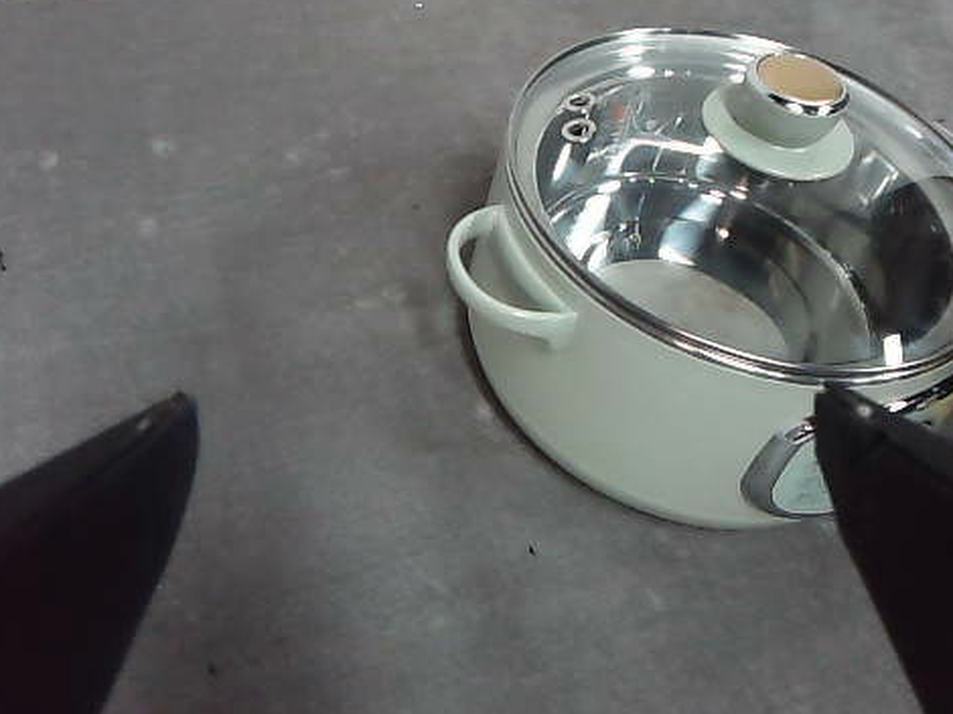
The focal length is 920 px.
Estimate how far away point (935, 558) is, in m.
0.09
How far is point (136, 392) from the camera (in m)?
0.47
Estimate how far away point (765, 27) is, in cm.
81.6
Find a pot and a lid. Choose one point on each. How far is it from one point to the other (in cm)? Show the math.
Pot: pixel (720, 232), depth: about 53.6 cm
Lid: pixel (765, 211), depth: about 52.1 cm
Offset across the image: about 2.4 cm
Depth offset = 53.6 - 52.1 = 1.5 cm
Straight-line distance = sqrt(offset across the image^2 + depth offset^2) = sqrt(2.4^2 + 1.5^2) = 2.8 cm
